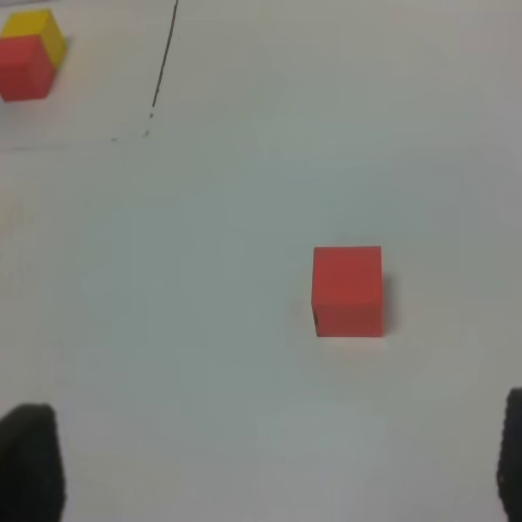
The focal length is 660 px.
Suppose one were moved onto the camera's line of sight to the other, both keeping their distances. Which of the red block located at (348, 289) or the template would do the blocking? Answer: The red block
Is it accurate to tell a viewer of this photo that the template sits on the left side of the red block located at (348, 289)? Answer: Yes
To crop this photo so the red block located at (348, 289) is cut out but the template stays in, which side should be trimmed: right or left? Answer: Right
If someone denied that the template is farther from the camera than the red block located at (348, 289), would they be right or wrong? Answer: Wrong
